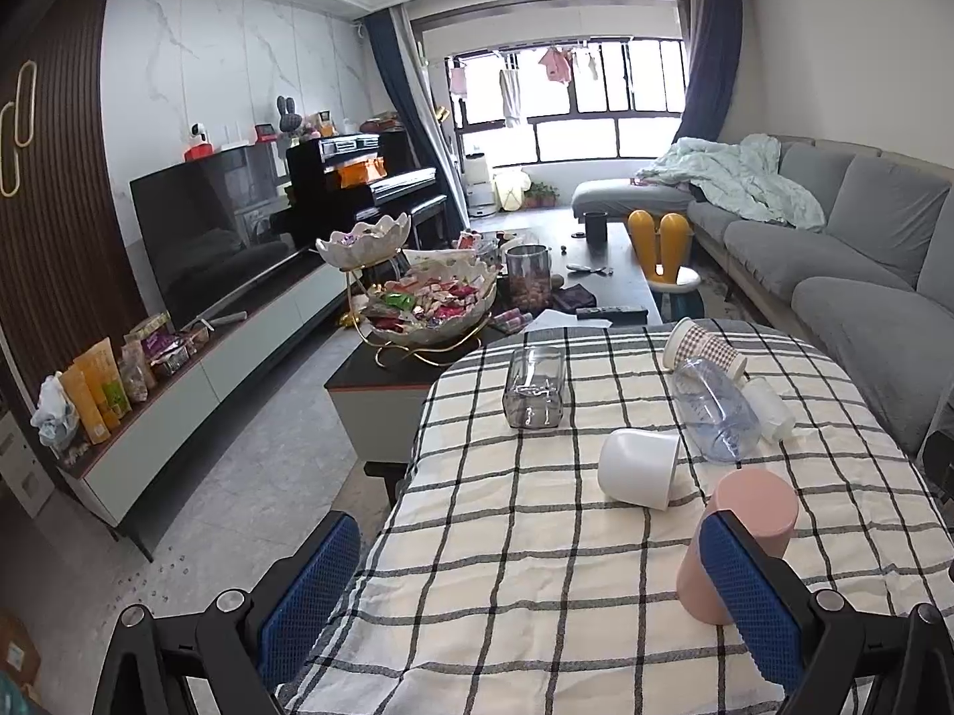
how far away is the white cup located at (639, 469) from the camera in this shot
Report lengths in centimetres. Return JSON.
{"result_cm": 32.6}
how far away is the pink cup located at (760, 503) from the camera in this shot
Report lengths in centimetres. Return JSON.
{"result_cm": 21.6}
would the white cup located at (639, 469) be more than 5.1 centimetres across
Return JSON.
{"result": true}
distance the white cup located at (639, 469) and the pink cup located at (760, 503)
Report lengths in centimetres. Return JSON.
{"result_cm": 12.1}
